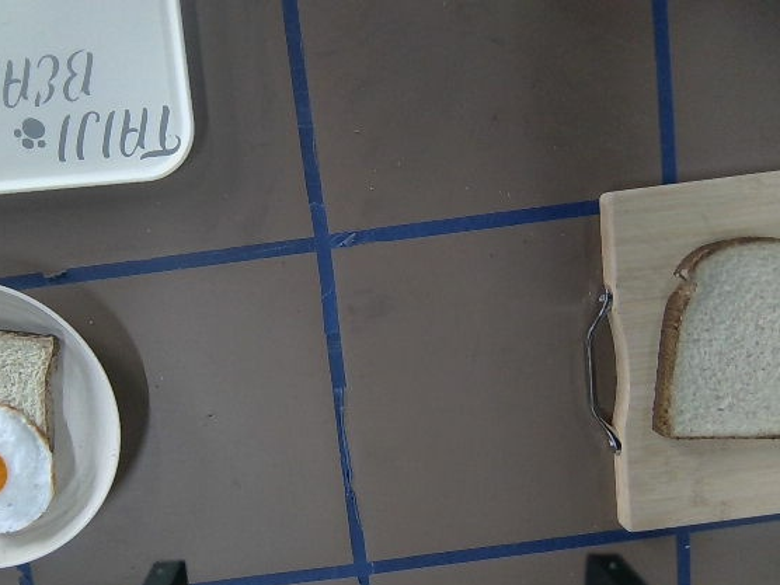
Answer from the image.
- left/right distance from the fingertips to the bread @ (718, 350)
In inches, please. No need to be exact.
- 10 inches to the right or so.
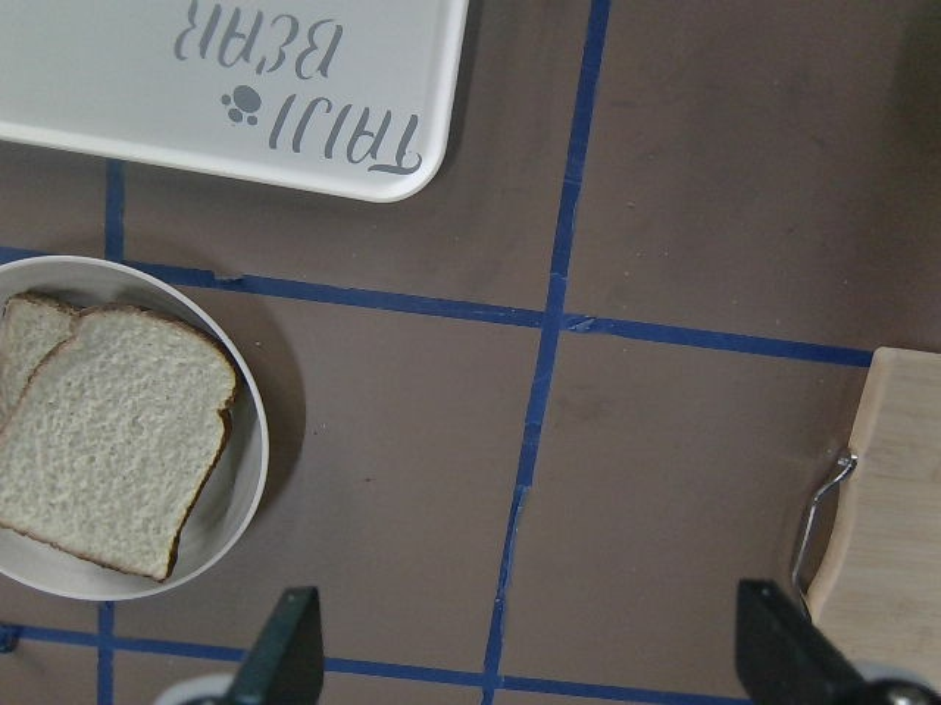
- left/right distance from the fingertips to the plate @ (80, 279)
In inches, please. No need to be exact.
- 9 inches to the left or so.
